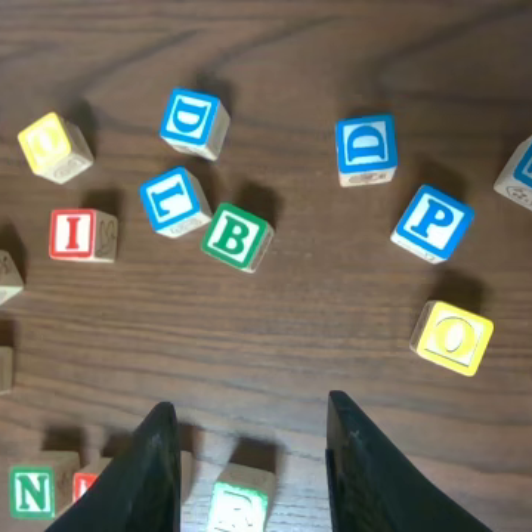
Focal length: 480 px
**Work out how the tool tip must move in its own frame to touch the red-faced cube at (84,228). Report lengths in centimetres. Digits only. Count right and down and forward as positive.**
(-9, +3, +20)

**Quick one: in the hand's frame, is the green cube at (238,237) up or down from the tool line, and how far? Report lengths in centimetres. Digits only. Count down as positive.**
+3

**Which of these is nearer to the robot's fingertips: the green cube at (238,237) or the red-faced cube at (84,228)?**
green cube

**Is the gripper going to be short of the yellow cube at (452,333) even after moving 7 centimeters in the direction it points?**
yes

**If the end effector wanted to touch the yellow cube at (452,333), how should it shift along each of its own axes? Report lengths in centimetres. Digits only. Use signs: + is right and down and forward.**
(+11, +6, +13)

